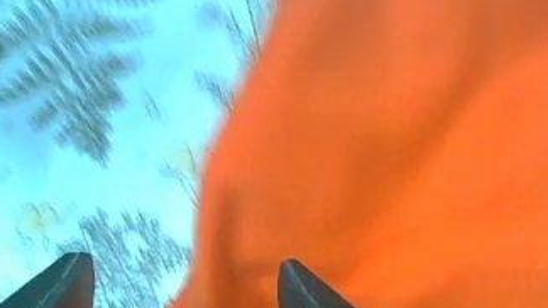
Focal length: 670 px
> Lateral offset, tool tip to the fabric at (x=482, y=126)?
(A) left 3.2 inches
(B) right 3.2 inches
(B)
> How far is it, along the gripper's heading, from the fingertips to the fabric at (x=482, y=126)?
(A) 1.0 inches
(B) 0.6 inches
(C) 3.1 inches
(D) 1.8 inches
(D)
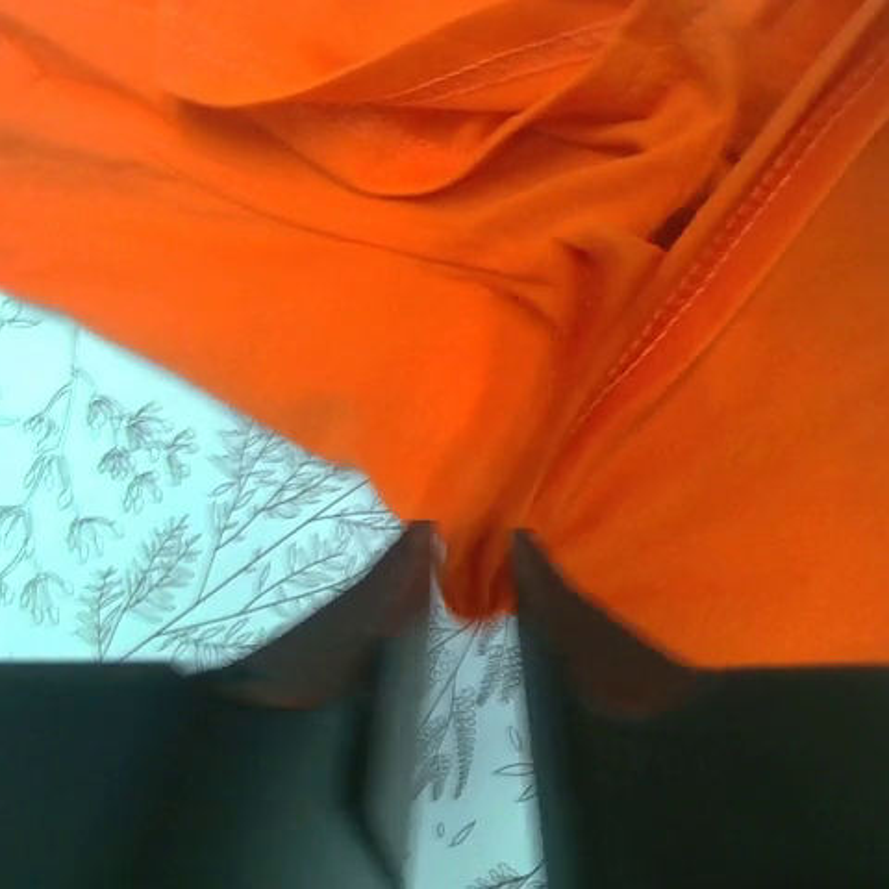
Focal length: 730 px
> Lateral offset, tool tip to the fabric at (x=778, y=406)?
(A) left 2.8 inches
(B) right 2.8 inches
(B)
> How far is it, along the gripper's heading, from the fingertips to the fabric at (x=778, y=406)?
(A) 0.9 inches
(B) 1.3 inches
(B)
